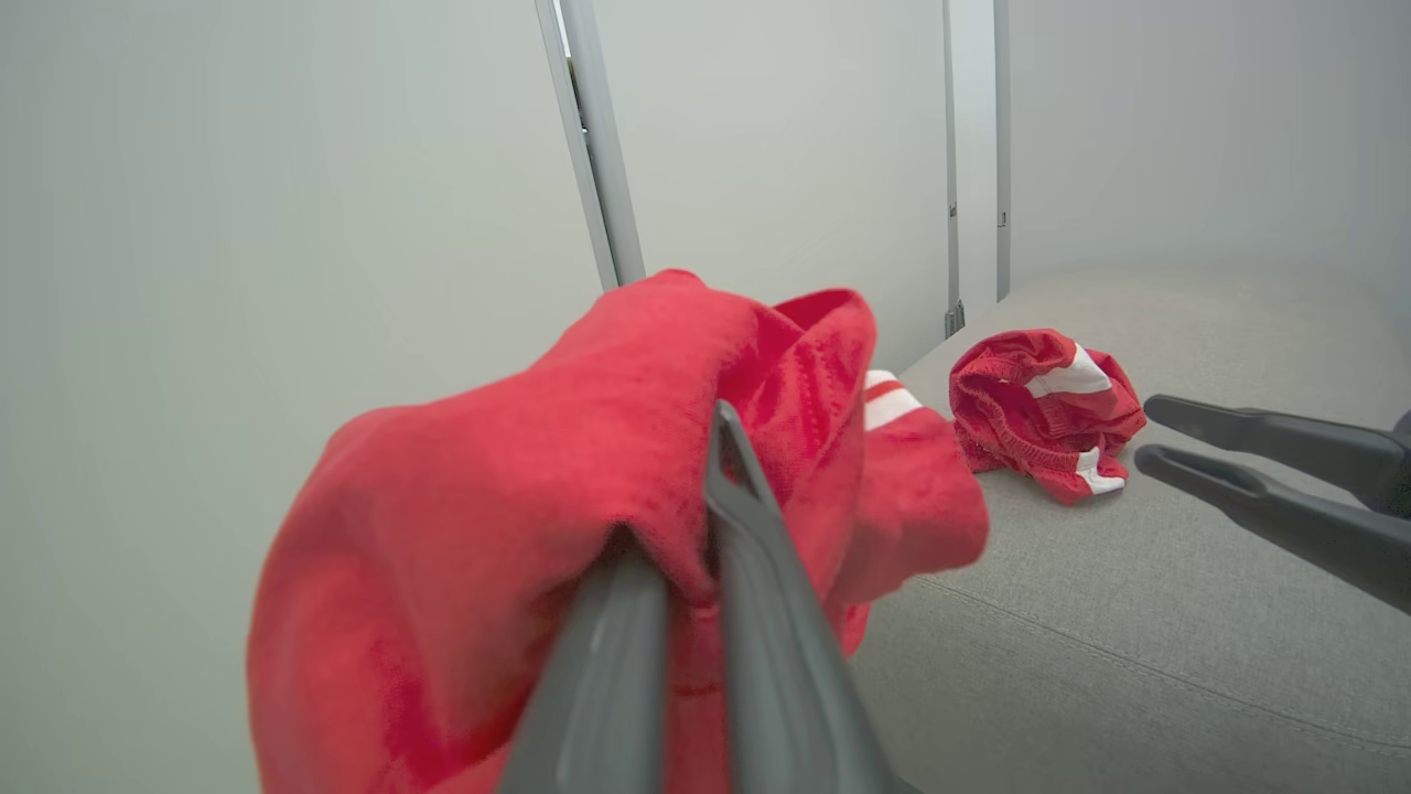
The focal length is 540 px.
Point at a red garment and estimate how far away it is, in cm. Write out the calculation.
Location: (1045, 406)
Endpoints: (1021, 472), (1070, 340)
Size in pixels = sqrt((1070 - 1021)^2 + (472 - 340)^2) = 141 px
Real size: about 11.8 cm
Depth = focal length * real size / size in pixels = 540 * 11.8 / 141 = 45.2 cm
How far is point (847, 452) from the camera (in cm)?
9.3
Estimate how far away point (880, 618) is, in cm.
45.1
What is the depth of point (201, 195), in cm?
42.6
